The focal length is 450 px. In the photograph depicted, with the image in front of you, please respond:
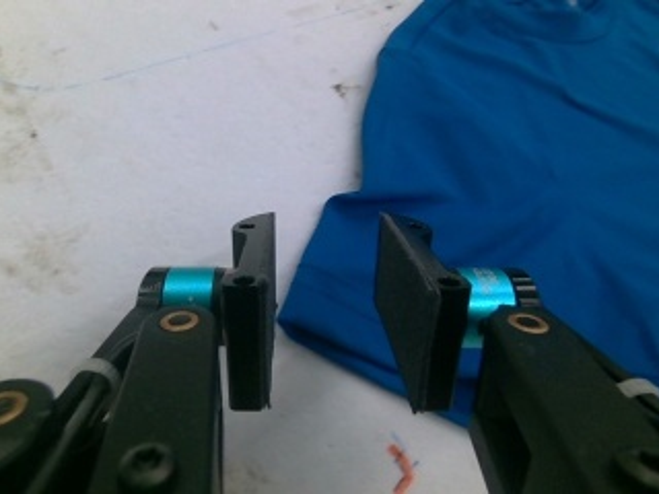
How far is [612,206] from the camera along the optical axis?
0.19 m

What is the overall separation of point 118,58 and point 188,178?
5.9 centimetres

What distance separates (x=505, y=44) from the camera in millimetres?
237

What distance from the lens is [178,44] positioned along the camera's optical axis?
169 mm

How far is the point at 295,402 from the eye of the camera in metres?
0.12

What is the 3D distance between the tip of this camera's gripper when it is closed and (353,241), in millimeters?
33

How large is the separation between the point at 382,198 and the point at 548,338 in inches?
3.59

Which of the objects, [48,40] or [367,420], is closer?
[367,420]

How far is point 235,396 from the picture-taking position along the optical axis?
7.8 cm

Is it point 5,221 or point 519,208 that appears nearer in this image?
point 5,221

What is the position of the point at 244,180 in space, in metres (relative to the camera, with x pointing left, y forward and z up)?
(0.029, 0.146, 0.022)

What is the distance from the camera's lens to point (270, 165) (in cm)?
15.3

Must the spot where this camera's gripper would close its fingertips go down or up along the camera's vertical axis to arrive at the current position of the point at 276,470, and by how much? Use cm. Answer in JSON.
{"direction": "down", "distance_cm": 4.6}

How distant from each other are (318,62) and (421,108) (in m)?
0.05

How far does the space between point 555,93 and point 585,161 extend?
0.140ft

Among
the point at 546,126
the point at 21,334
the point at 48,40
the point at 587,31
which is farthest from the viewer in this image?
the point at 587,31

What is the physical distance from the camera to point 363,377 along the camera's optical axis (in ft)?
0.41

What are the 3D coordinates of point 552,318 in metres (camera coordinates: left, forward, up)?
(-0.037, 0.077, -0.012)

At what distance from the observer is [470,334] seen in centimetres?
8.2

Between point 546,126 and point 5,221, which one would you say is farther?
point 546,126

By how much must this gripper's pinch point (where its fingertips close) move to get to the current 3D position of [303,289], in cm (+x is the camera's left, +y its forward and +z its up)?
(0.7, 1.6, -0.5)

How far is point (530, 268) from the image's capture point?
0.16 meters

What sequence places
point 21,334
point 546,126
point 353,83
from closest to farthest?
point 21,334, point 353,83, point 546,126

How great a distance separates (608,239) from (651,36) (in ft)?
0.63

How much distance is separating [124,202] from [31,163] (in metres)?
0.03

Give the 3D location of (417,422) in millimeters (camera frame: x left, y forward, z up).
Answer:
(-23, 124, -48)

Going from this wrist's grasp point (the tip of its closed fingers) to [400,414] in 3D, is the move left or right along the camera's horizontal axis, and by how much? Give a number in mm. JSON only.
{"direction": "right", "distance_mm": 20}
